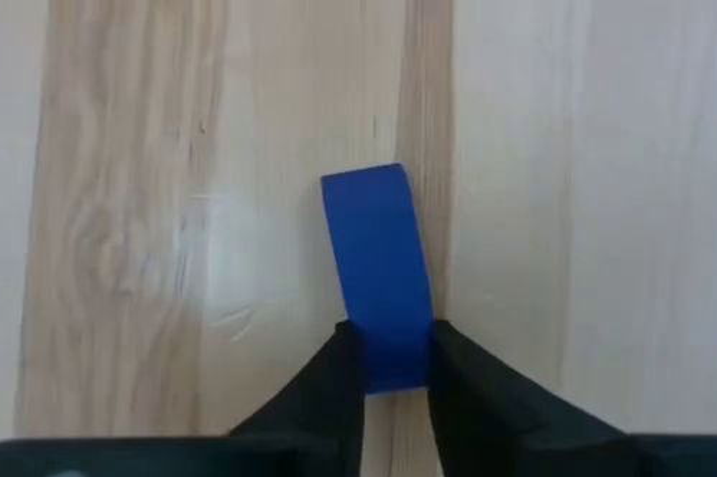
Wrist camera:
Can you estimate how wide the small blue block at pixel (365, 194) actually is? approx. 18 millimeters
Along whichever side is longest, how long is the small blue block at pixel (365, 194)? approx. 47 millimeters
